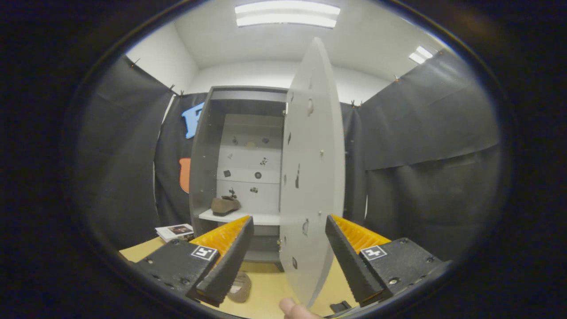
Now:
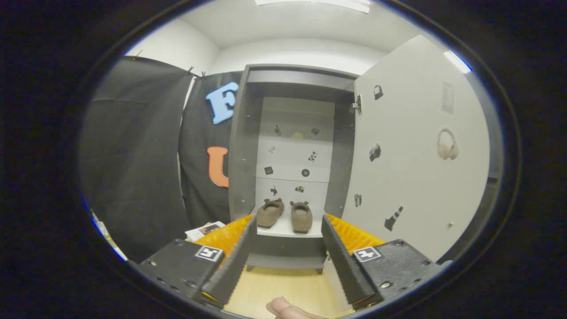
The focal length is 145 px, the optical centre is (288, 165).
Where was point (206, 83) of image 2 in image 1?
[183, 101]
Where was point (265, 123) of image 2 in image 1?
[225, 135]
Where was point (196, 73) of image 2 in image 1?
[176, 91]
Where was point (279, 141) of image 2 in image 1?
[236, 149]
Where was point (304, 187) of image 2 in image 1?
[257, 188]
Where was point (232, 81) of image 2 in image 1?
[204, 101]
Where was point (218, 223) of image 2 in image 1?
[185, 225]
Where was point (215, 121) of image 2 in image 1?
[187, 136]
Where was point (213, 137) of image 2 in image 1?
[185, 150]
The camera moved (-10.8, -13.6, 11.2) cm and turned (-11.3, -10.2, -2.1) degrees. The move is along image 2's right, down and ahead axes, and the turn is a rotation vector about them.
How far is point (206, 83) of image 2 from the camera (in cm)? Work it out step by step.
Match in image 1: (183, 101)
Lens distortion: too large to triangulate
Depth ≈ 85.0 cm
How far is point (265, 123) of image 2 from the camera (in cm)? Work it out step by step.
Match in image 1: (225, 135)
Lens distortion: too large to triangulate
Depth ≈ 65.5 cm
